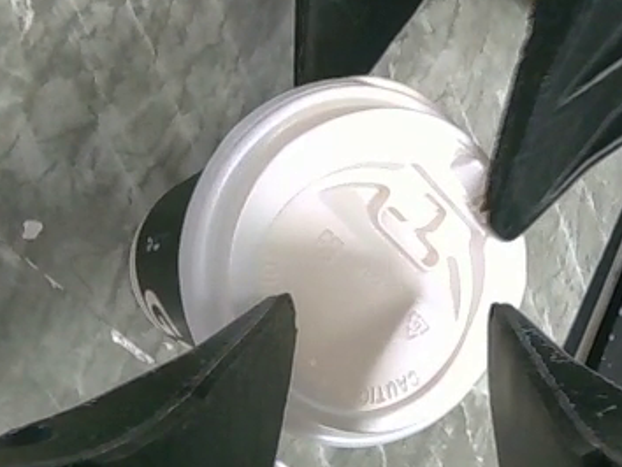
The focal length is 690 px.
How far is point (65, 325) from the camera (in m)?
0.23
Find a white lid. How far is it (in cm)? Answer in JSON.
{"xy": [355, 220], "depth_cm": 16.5}
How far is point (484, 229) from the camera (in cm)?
17.6
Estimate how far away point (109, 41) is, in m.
0.24
